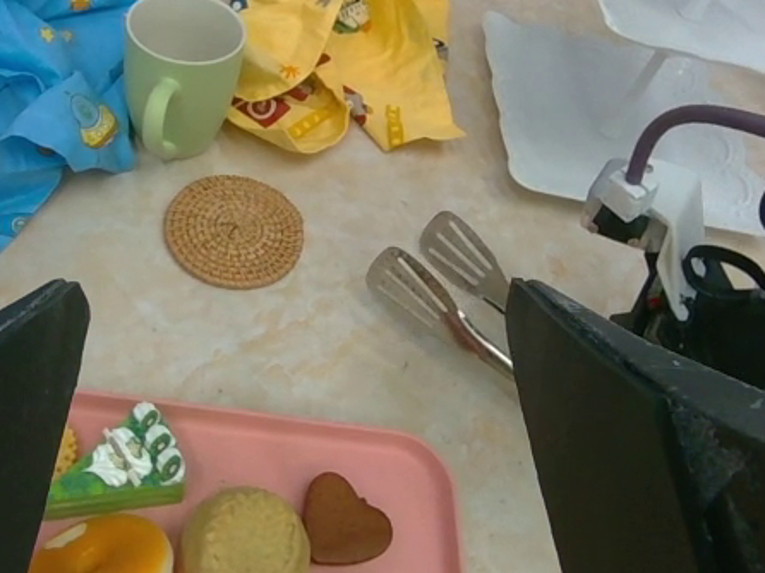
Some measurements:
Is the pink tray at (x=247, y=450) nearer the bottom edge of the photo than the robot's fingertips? Yes.
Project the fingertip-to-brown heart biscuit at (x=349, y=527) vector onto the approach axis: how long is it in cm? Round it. About 4 centimetres, forward only.
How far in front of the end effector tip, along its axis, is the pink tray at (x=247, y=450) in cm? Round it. Around 8 centimetres to go.
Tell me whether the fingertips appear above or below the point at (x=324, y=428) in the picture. In the picture, the fingertips are above the point at (x=324, y=428).
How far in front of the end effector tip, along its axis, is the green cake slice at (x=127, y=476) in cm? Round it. 5 centimetres along the approach axis.
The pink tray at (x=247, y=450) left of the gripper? yes
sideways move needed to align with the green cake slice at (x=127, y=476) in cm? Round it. About 8 centimetres left, I think.
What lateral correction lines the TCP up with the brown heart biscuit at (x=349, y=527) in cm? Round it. From here, 3 centimetres right.
